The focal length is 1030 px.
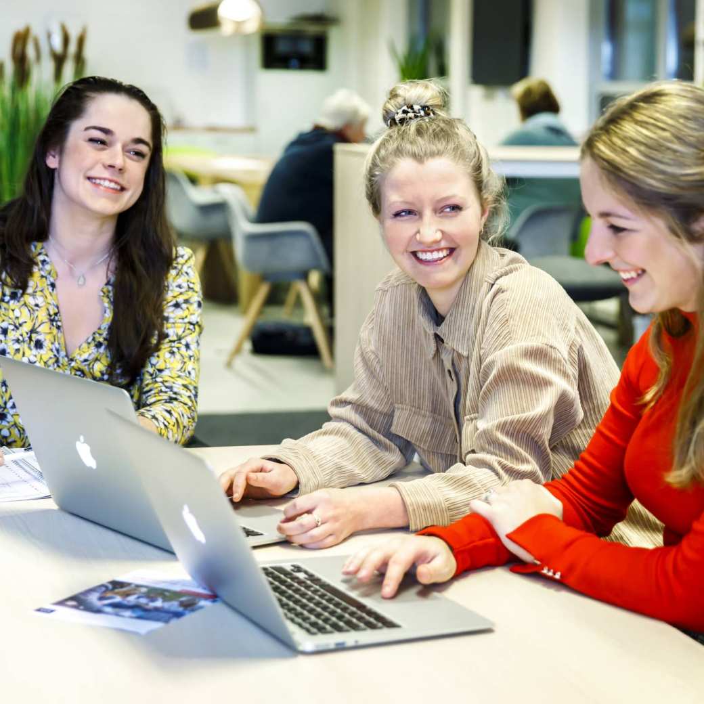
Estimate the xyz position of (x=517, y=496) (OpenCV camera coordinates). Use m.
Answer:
(0.21, 0.18, 1.30)

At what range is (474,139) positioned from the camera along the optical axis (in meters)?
1.65

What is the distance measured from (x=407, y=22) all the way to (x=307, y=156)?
4.62m

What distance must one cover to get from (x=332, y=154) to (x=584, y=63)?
2968 mm

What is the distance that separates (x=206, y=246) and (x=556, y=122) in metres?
2.70

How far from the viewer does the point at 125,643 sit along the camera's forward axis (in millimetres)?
1009

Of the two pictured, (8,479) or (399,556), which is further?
(8,479)

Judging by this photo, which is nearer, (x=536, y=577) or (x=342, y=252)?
(x=536, y=577)

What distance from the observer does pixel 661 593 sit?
1.10 meters

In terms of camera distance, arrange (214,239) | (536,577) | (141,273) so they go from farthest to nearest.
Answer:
(214,239) > (141,273) > (536,577)

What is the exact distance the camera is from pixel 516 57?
7.77m

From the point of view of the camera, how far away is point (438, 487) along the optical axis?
1395mm

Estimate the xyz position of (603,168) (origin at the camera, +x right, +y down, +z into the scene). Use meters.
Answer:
(0.28, -0.20, 1.14)

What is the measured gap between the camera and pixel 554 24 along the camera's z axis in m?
7.44

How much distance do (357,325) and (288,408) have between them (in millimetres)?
661

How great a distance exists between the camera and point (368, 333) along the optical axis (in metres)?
1.77

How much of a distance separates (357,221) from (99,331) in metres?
2.15

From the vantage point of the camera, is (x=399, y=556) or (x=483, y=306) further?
(x=483, y=306)

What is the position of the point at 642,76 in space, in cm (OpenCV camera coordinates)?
(210, -199, 745)

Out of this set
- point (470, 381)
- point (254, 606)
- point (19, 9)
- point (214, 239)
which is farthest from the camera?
point (19, 9)

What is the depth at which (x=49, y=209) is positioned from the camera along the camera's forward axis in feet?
7.18

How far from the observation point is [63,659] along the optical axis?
38.4 inches

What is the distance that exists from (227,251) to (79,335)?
5.50 metres
